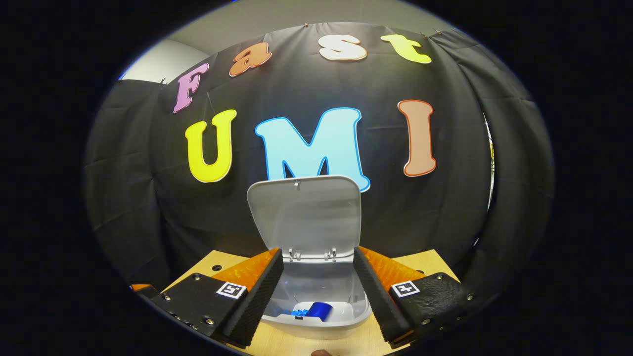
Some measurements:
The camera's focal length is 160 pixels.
Q: From the camera's point of view, is point (242, 113) more than 900 millimeters away?
A: No
Q: Depth estimate for point (438, 196), please.
A: 490 millimeters
Q: How far is point (224, 163) from me, looking through this camera?
A: 502 millimeters
Q: How far does the camera sit from point (327, 154)?
A: 459 millimeters
Q: In this picture, how far from the camera is point (434, 276)?
A: 61 millimeters
Q: How far off is point (325, 135) from whoever took this picture?
A: 449 millimeters
Q: how far apart point (327, 154) and point (434, 276)
A: 432 millimeters
